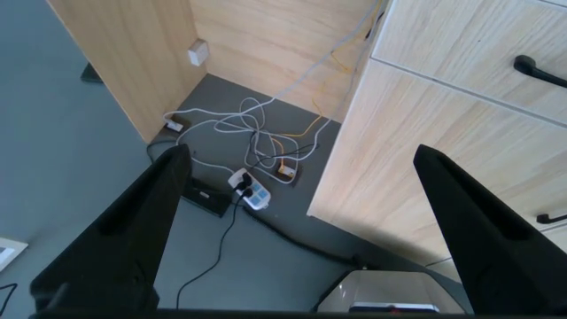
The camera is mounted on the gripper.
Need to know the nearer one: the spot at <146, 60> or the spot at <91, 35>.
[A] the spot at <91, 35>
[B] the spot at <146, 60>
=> [A] the spot at <91, 35>
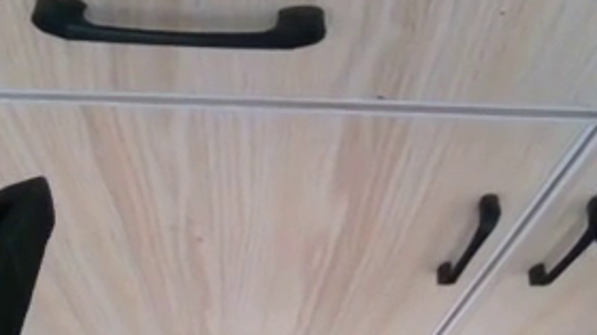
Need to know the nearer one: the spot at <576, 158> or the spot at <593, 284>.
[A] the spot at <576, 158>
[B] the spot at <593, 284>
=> [A] the spot at <576, 158>
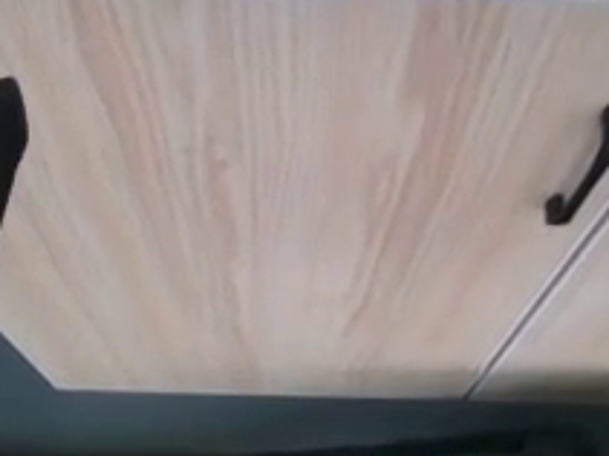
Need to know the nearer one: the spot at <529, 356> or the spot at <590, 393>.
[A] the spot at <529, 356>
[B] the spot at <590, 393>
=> [A] the spot at <529, 356>
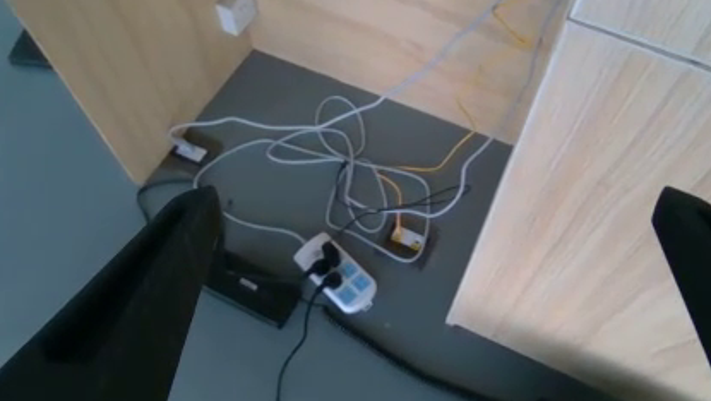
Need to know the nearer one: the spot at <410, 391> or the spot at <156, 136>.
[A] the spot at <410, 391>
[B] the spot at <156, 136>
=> [A] the spot at <410, 391>
